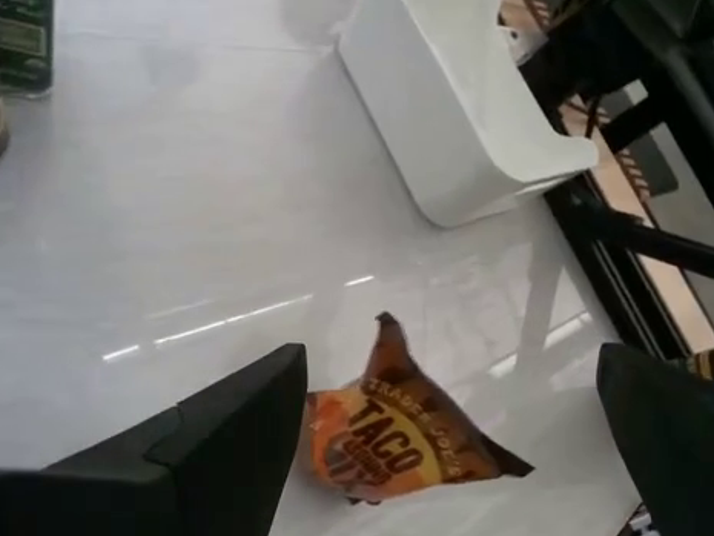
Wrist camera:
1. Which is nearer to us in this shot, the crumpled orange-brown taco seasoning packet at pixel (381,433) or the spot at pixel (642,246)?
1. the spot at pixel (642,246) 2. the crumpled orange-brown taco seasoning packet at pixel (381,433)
2
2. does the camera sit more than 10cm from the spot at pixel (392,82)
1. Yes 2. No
1
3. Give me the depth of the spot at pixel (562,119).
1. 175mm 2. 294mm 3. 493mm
3
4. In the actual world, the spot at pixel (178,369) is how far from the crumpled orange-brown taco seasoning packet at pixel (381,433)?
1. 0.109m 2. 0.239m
1
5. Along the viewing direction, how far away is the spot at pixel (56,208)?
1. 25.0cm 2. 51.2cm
1
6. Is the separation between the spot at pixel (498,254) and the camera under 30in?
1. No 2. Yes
2
